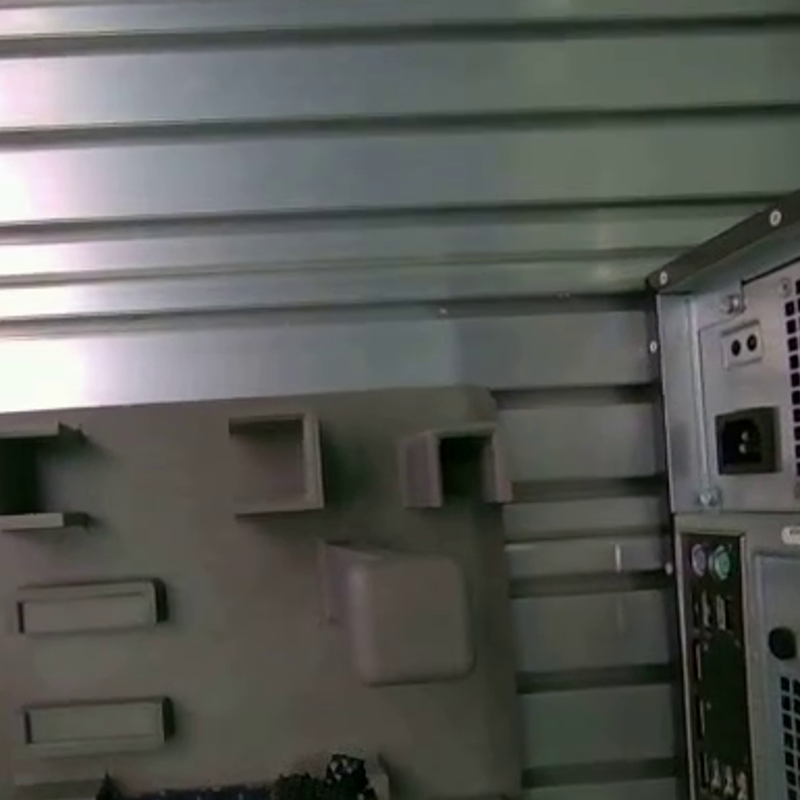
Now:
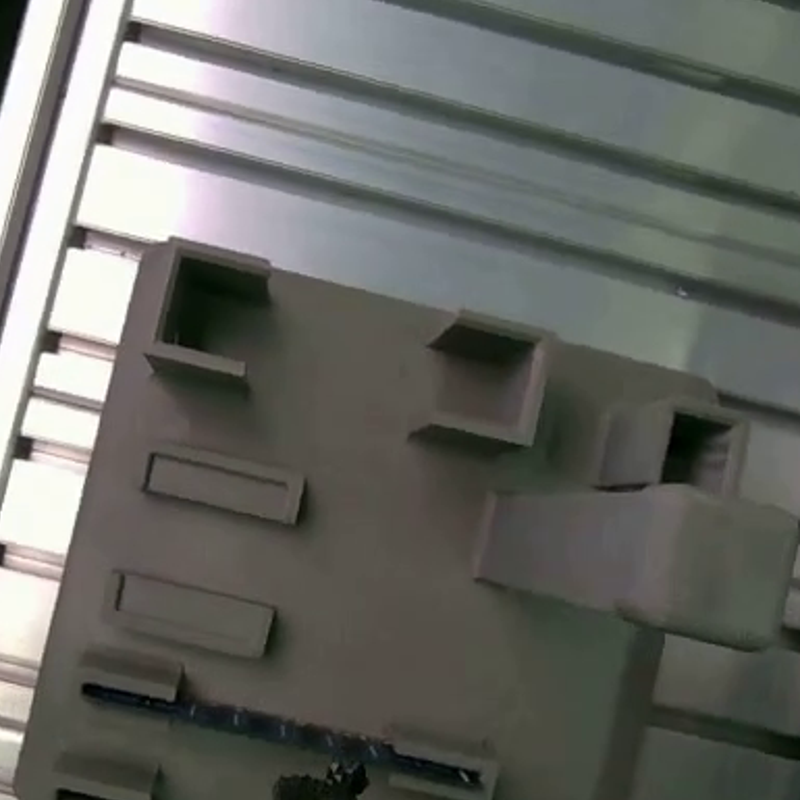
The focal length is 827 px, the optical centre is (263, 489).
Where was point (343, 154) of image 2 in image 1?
[111, 289]
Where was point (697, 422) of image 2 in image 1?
[464, 440]
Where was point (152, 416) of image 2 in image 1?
[12, 569]
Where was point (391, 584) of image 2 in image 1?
[261, 646]
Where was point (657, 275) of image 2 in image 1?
[413, 306]
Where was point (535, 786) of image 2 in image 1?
[437, 779]
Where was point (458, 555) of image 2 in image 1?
[310, 604]
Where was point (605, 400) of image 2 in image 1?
[397, 431]
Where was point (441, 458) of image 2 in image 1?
[270, 525]
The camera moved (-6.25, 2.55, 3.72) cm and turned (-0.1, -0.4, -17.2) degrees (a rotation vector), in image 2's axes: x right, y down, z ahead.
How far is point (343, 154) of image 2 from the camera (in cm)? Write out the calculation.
Same point in image 1: (111, 289)
Lens distortion: small
Corrected for the turn = (111, 289) rotated by (0.1, 0.4, 17.2) degrees = (183, 253)
Parallax in x = 183 − 343 = -160 px
Pixels from centre = 183 − 263 = -80 px
Depth = (focal length × move right − pixels from centre × move ahead) / parallax = (827 × (-6.25) − (-80) × 3.72) / (-160) = (-5168.75 − (-297.6)) / (-160) = -4871.15 / (-160) = 30.4 cm
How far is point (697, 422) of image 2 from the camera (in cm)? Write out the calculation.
Same point in image 1: (464, 440)
Lens distortion: small
Corrected for the turn = (464, 440) rotated by (0.1, 0.4, 17.2) degrees = (476, 501)
Parallax in x = 476 − 697 = -221 px
Pixels from centre = 476 − 263 = 213 px
Depth = (focal length × move right − pixels from centre × move ahead) / parallax = (827 × (-6.25) − 213 × 3.72) / (-221) = (-5168.75 − 792.36) / (-221) = -5961.11 / (-221) = 27.0 cm
